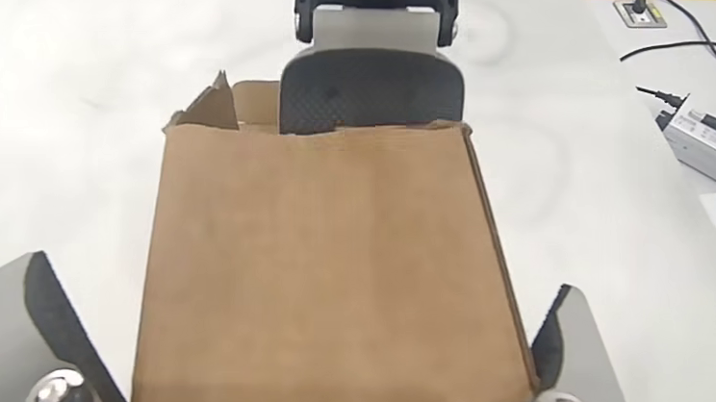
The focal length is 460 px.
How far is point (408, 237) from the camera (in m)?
0.11
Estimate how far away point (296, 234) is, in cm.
10.7
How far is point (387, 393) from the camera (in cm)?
8.9
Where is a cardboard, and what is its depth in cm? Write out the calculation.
Location: (329, 310)
Edges: (148, 261), (516, 309)
Apparent span = √((516 − 148)² + (309 − 261)²) = 371 px
Physical span ≈ 8.3 cm
Distance from the camera = focal length × physical span / apparent span = 460 × 8.3 / 371 = 10.3 cm
